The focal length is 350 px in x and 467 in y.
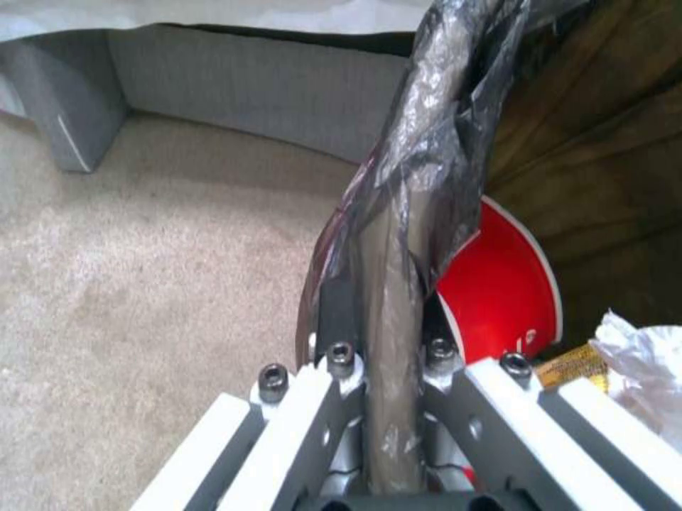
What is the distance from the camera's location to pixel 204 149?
0.632m

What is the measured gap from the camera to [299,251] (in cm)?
53.8

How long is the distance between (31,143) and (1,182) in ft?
0.260

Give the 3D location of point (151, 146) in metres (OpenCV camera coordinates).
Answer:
(-0.344, -0.153, 0.624)

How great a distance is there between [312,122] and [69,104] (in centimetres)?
37.9

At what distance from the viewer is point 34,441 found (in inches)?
14.66

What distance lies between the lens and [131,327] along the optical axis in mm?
449

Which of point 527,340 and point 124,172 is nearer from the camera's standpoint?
point 527,340

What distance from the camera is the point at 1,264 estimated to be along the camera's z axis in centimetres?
47.8

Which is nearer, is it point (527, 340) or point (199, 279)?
point (527, 340)

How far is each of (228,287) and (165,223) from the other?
0.472ft

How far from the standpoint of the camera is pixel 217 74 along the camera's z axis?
596mm

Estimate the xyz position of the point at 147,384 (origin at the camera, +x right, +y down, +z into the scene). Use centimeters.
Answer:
(-23.4, 11.5, 41.5)

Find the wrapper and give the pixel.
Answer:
(572,363)

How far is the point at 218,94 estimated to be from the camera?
2.029 feet

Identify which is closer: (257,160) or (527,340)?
(527,340)

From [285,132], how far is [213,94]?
0.454 ft

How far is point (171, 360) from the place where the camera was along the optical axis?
1.419 feet
